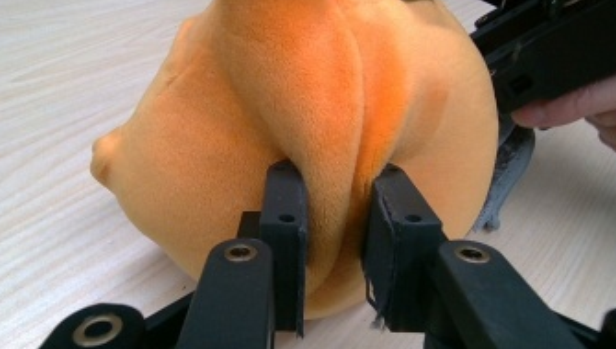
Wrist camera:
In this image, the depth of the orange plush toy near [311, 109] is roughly 3.5 inches.
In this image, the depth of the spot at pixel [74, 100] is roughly 9.1 inches.
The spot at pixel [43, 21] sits 11.1 inches from the camera.
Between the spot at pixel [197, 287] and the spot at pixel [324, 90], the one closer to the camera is the spot at pixel [197, 287].
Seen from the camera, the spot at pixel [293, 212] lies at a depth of 3.2 inches.
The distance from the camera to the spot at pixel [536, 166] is 10.0 inches.
